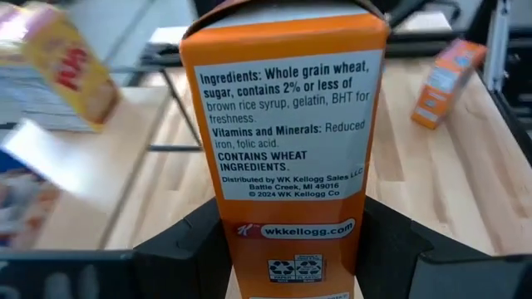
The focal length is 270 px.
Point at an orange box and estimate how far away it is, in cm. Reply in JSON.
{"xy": [283, 57], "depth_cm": 5.4}
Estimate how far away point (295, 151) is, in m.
0.065
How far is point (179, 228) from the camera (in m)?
0.069
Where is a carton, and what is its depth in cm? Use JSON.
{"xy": [56, 80], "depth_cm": 27.6}
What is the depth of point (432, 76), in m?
0.397
